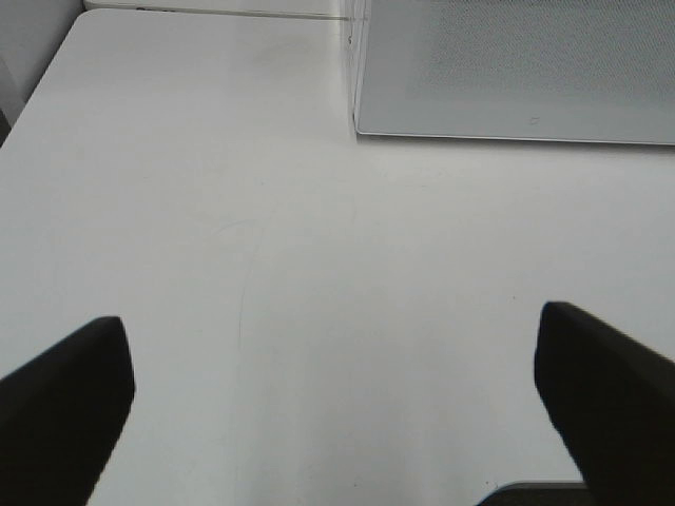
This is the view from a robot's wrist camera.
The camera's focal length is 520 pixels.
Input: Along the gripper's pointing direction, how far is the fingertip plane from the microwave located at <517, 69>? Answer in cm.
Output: 39.5 cm
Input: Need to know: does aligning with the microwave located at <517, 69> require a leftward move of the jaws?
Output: no
